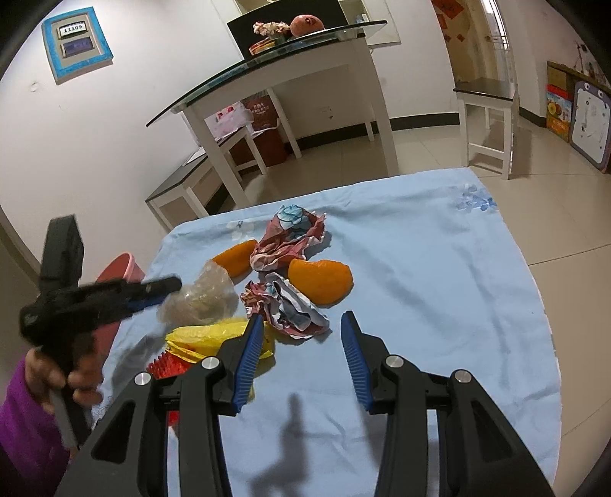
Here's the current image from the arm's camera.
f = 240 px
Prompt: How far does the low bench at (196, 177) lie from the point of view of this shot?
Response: 101.7 cm.

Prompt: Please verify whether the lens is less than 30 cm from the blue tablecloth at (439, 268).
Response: Yes.

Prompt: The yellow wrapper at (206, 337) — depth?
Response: 17.0 cm.

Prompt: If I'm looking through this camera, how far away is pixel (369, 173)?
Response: 126.5 cm.

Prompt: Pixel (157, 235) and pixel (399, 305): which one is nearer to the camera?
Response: Pixel (399, 305).

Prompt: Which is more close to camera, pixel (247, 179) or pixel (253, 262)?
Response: Pixel (253, 262).

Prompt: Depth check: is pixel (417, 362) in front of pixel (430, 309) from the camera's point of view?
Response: Yes.

